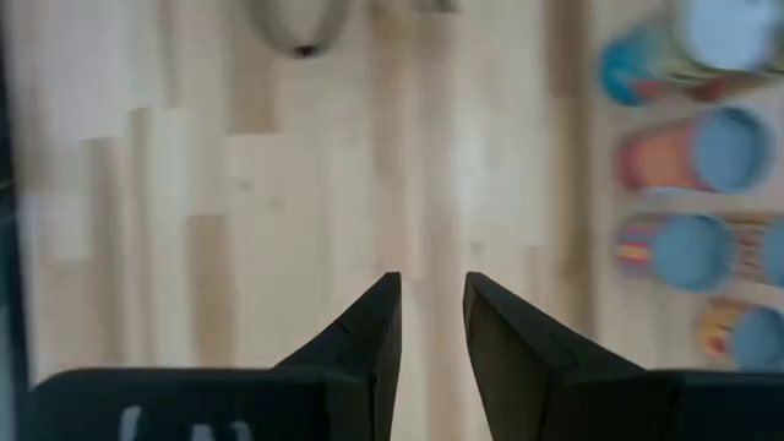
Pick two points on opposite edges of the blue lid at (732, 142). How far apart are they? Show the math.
Real size ≈ 6.0 cm
Opposite edges: (732, 108), (732, 191)
Apparent size = 191 − 108 = 83 px
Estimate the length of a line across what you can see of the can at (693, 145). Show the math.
Real size ≈ 5.3 cm
Opposite edges: (693, 117), (695, 191)
Apparent size = √((695 − 693)² + (191 − 117)²) = 74 px
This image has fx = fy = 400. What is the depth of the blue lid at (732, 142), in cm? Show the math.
Depth = focal length × real size / apparent size = 400 × 6.0 / 83 = 28.9 cm
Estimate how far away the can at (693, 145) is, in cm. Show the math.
Depth = focal length × real size / apparent size = 400 × 5.3 / 74 = 28.6 cm
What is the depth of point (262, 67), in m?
0.373
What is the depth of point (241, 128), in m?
0.373
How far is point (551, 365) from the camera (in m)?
0.060
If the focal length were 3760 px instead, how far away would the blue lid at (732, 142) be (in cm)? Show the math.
Depth = focal length × real size / apparent size = 3760 × 6.0 / 83 = 271.8 cm
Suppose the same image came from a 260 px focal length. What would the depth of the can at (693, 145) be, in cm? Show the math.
Depth = focal length × real size / apparent size = 260 × 5.3 / 74 = 18.6 cm
